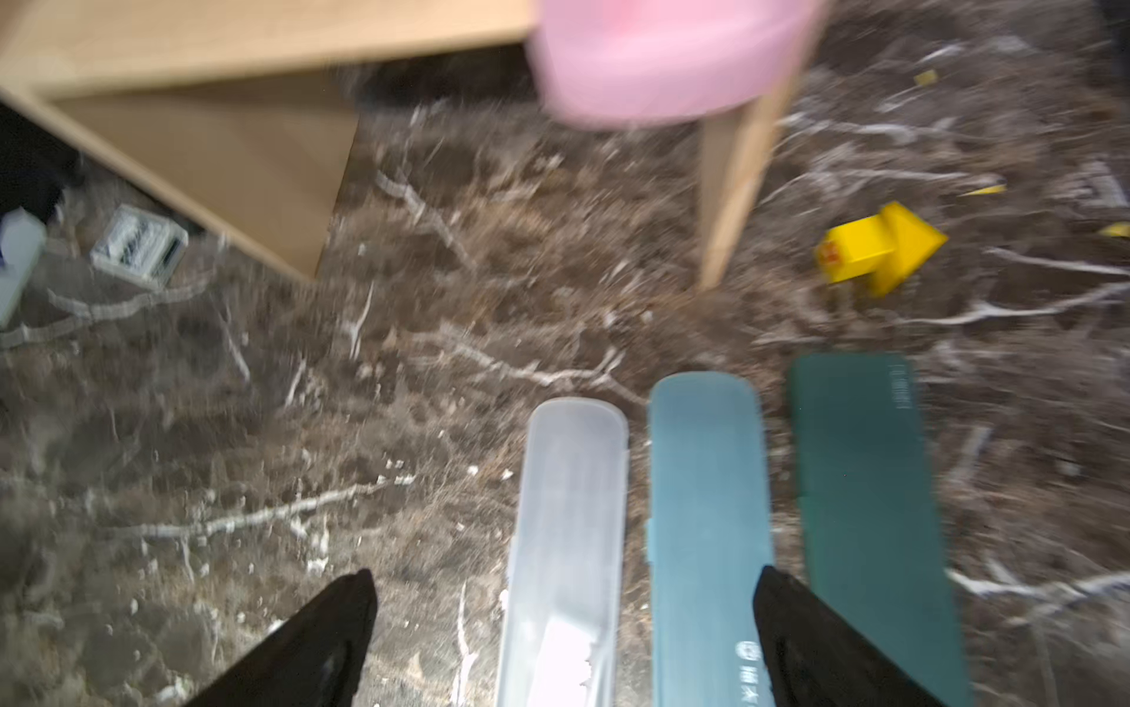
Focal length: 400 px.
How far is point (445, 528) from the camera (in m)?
0.307
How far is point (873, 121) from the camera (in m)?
0.335
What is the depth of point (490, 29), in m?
0.148
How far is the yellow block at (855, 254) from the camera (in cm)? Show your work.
Actual span ~ 3.7 cm
Edges: (845, 223), (862, 274)
Apparent span = sqrt((862 - 845)**2 + (274 - 223)**2) = 54 px
Distance from the camera = focal length * actual span / apparent span = 400 * 3.7 / 54 = 27.4 cm
